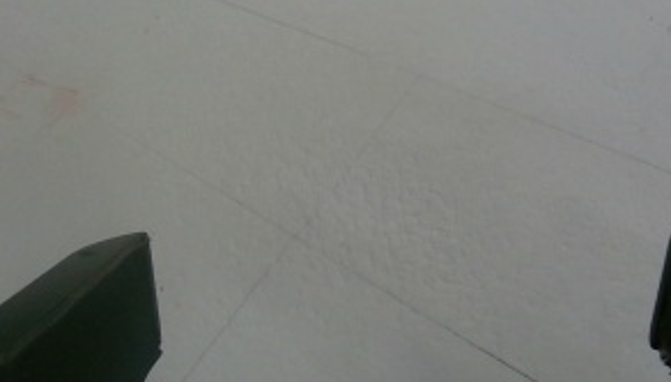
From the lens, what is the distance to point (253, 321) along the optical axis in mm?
183

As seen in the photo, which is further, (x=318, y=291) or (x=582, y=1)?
(x=582, y=1)

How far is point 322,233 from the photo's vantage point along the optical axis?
0.196m

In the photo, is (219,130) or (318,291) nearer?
(318,291)

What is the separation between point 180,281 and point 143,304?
11.7 centimetres

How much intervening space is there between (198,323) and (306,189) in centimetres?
6.7

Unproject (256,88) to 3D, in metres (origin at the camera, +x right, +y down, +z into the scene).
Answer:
(-0.037, -0.048, 0.243)

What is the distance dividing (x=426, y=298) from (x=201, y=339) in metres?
0.084

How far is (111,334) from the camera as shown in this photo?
7.5 centimetres

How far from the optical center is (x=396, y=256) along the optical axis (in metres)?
0.185

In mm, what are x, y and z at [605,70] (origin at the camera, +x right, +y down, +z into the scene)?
(115, -51, 210)

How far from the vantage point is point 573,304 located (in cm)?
16.3

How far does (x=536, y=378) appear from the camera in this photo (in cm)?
15.4

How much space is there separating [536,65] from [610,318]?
0.114m

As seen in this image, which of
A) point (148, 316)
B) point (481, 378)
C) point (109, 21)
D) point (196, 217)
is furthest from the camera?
point (109, 21)

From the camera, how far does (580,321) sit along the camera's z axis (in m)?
0.160

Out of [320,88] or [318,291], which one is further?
[320,88]

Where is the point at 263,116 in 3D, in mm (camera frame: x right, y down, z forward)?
(-33, -34, 233)

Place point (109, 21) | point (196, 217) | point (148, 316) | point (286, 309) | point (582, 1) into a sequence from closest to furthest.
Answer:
1. point (148, 316)
2. point (286, 309)
3. point (196, 217)
4. point (582, 1)
5. point (109, 21)

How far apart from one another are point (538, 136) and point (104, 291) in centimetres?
17.5

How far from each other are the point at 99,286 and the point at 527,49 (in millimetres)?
207

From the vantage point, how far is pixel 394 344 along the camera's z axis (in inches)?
6.64

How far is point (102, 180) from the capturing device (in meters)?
0.232
